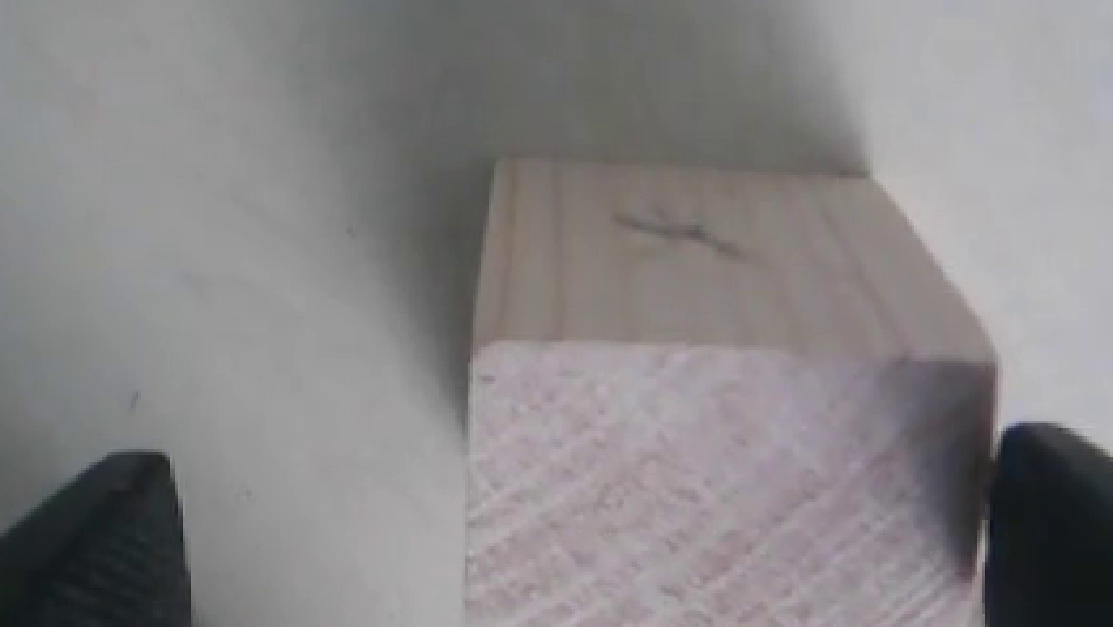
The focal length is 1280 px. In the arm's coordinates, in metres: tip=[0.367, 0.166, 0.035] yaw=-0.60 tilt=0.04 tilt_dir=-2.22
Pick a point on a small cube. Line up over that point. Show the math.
Small cube: at (725, 487)
Spot straight below the gripper: (579, 525)
Offset right in the picture: about 0.014 m
Offset up in the picture: about 0.005 m
Picture right, in the arm's axes = (cos(yaw), sin(yaw)) = (cos(-0.60), sin(-0.60)) = (0.825, -0.565)
Picture up, in the arm's axes = (-sin(yaw), cos(yaw)) = (0.565, 0.825)
Move = offset right * picture right + offset up * picture up = 0.014 * (0.825, -0.565) + 0.005 * (0.565, 0.825) = (0.014, -0.004) m
Target = tip + move = (0.367, 0.166) + (0.014, -0.004) = (0.381, 0.162) m
Distance to move = sqrt(0.014^2 + (-0.004)^2) = 0.015 m
Lined up before the move (within 0.02 m)? 0.015 < 0.02, so yes
